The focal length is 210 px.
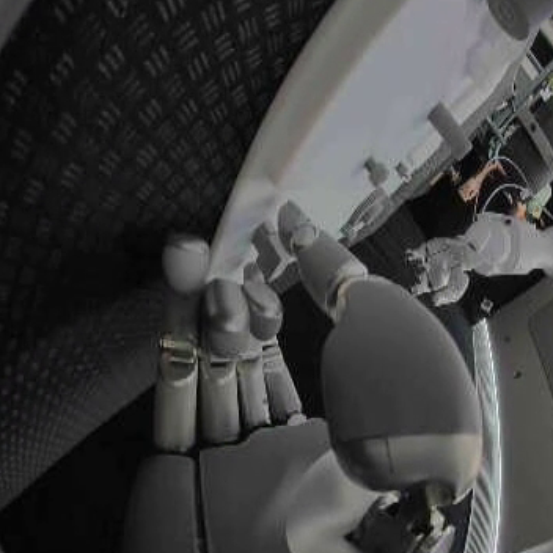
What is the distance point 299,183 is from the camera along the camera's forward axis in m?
0.091

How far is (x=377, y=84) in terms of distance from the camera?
63mm

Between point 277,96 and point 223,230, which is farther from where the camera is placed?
point 223,230

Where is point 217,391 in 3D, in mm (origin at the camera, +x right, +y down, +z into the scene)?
(-26, 39, 85)

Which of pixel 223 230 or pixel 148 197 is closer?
pixel 148 197

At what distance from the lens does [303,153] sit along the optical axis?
0.246 ft

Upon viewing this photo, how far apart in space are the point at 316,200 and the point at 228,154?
0.087 m

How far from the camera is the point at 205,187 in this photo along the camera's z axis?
0.278 ft

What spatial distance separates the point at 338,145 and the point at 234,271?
0.320ft

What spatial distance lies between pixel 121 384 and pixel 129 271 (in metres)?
0.128

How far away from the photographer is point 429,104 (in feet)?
0.332

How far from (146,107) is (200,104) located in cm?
1.6

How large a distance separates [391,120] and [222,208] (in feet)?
0.321

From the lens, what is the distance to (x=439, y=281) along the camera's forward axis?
11.76 inches

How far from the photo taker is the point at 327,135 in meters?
0.075

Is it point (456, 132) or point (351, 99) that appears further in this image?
point (456, 132)

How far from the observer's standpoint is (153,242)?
85mm

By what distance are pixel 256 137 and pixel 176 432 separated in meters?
0.101

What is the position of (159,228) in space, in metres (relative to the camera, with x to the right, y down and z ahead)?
(-0.049, -0.017, 0.083)

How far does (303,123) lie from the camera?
0.067 metres

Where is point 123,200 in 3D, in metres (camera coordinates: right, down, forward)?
(-0.052, -0.021, 0.061)
